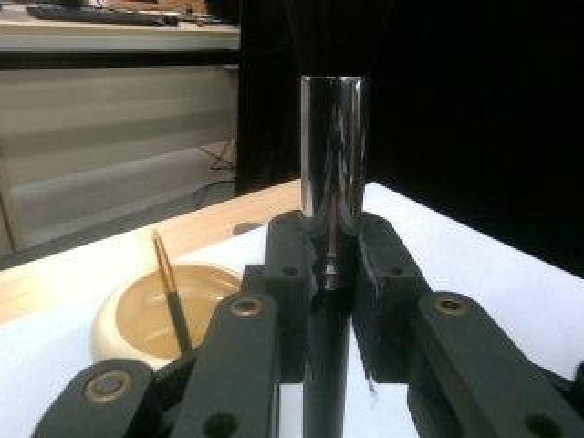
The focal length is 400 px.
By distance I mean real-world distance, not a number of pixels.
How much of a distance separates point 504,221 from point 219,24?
56.38 inches

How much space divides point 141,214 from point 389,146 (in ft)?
3.60

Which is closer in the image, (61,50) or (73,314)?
(73,314)

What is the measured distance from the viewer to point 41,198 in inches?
59.15

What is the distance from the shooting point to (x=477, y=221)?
1.07 metres

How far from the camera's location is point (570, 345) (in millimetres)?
384

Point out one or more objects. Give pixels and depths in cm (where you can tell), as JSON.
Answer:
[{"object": "shiny metal ferrule", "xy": [334, 154]}, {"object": "thin wooden-handled stick", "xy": [168, 294], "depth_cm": 23.9}]

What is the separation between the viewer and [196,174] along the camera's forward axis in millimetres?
2031

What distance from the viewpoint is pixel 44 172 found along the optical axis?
1.32 meters

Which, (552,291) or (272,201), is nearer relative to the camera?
(552,291)

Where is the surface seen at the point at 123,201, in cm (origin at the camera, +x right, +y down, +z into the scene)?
(-73.4, -7.6, 171.0)

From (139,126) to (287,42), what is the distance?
0.65m

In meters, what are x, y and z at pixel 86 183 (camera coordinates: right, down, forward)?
(-0.862, -0.150, 1.647)

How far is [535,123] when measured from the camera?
2.937ft

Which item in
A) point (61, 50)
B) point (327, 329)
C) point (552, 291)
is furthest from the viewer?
point (61, 50)

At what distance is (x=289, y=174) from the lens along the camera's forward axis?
1.69m

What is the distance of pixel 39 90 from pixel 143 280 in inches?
49.80

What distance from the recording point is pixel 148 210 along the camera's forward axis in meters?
1.75
